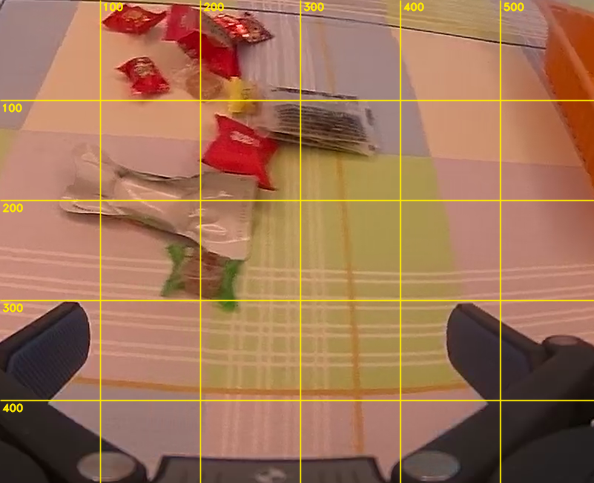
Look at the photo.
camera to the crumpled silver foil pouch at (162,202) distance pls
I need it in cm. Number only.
31.0
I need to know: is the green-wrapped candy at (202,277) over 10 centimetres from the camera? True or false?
true
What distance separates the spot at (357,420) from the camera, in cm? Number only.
27.5
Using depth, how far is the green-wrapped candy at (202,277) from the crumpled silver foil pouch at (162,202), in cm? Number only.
5.2
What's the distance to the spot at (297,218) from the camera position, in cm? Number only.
34.6
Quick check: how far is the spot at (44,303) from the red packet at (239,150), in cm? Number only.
14.8
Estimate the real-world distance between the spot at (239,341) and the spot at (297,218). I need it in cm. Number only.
9.2
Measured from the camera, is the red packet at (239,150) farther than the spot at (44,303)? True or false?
true
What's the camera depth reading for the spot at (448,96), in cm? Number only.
44.9
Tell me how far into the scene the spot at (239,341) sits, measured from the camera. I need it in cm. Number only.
29.1
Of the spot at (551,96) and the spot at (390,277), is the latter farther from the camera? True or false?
false
